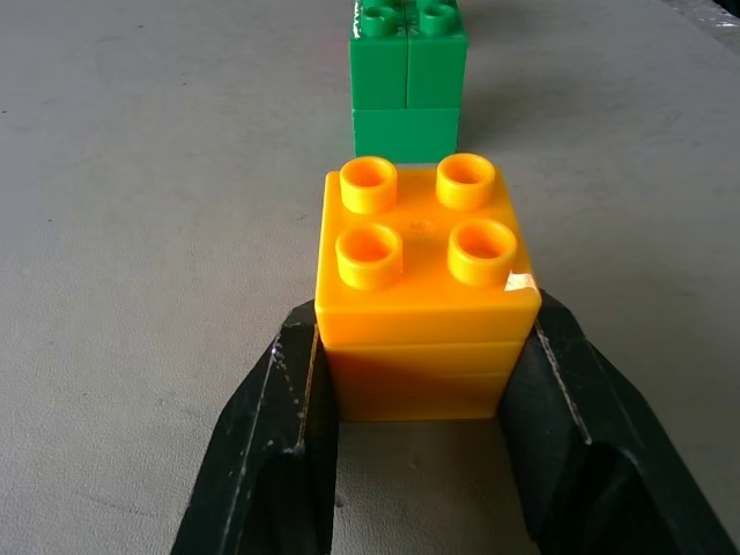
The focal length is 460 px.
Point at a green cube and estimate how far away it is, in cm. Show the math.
Pixel: (407, 135)
Edge pixels: (354, 137), (457, 134)
Size in pixels = √((457 − 354)² + (137 − 134)²) = 103 px
Actual size ≈ 3.0 cm
Depth = focal length × actual size / size in pixels = 460 × 3.0 / 103 = 13.4 cm
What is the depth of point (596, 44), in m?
0.188
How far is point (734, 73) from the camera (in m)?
0.166
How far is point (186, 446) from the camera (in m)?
0.083
